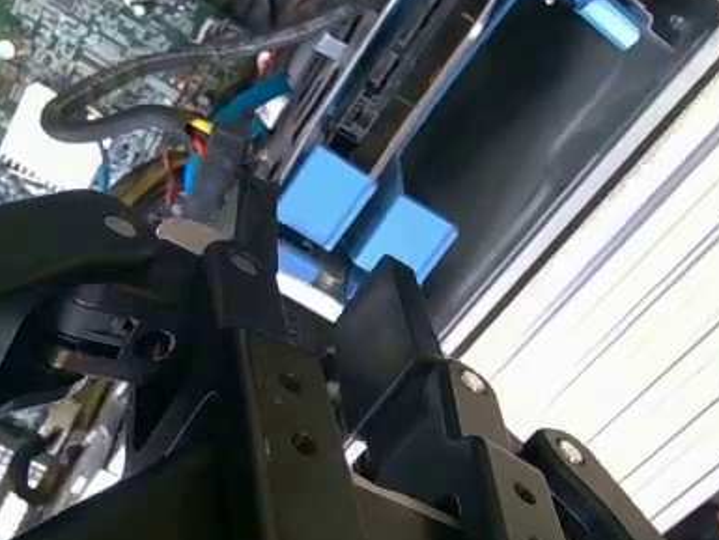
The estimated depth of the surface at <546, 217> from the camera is 21.7cm.
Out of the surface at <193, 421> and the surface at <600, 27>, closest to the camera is the surface at <193, 421>.
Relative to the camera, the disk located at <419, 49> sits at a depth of 20.3cm.
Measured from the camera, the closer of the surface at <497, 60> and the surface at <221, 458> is the surface at <221, 458>.
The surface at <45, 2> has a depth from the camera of 31.7cm.
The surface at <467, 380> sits 12.6cm from the camera.
